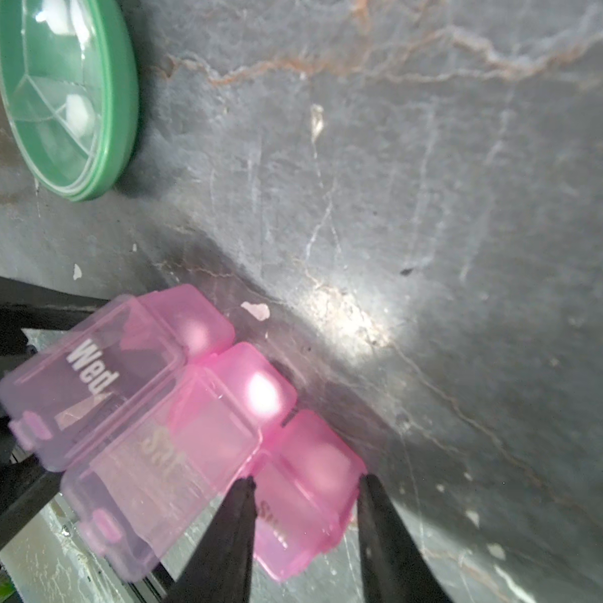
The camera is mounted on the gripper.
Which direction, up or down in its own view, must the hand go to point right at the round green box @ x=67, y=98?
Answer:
up
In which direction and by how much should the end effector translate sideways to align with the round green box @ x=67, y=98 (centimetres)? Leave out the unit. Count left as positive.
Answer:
8.6
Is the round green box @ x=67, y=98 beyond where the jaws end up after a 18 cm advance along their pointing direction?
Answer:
Nope
